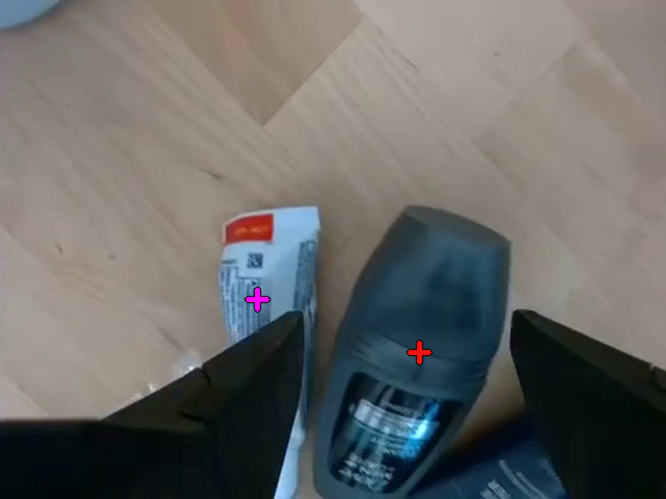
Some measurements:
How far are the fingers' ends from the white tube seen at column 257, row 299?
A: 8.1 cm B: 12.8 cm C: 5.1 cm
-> C
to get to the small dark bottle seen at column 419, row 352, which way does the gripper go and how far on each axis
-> 0.4 cm to the right, then 0.8 cm down, then 0.2 cm forward
